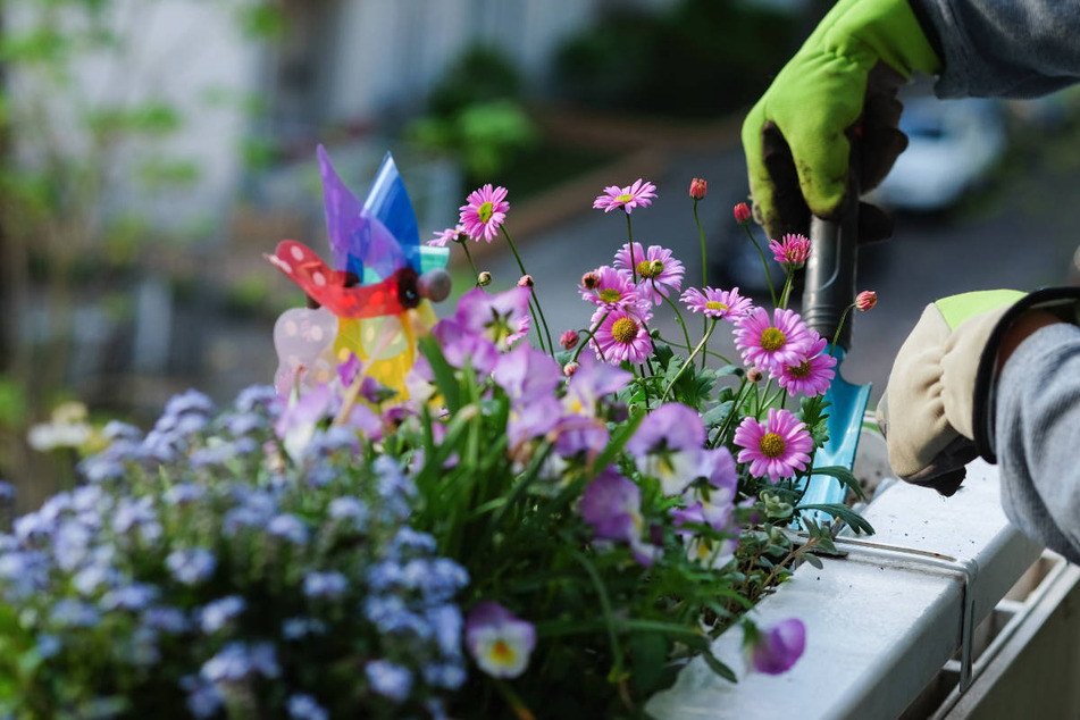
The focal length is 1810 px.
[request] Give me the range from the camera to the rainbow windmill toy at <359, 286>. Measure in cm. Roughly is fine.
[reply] Approx. 102cm
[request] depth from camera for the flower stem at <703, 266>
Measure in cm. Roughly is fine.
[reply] Approx. 119cm
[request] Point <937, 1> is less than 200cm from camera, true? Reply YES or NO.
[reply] YES
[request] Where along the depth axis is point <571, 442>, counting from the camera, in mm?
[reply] Approx. 911mm
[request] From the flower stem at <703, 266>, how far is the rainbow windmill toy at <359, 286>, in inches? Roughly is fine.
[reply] Approx. 11in
